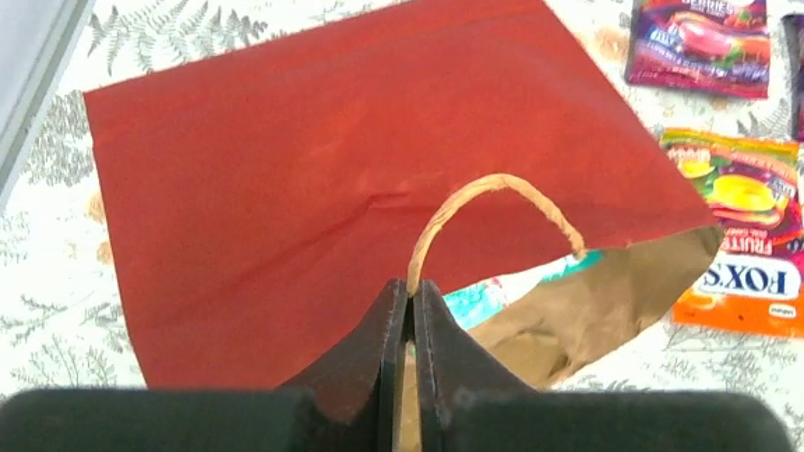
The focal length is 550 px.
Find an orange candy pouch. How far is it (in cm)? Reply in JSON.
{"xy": [755, 289], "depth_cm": 44.0}
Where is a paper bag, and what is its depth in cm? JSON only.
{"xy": [469, 80], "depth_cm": 33.6}
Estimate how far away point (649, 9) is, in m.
0.537
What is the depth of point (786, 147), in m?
0.491
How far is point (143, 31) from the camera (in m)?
0.478
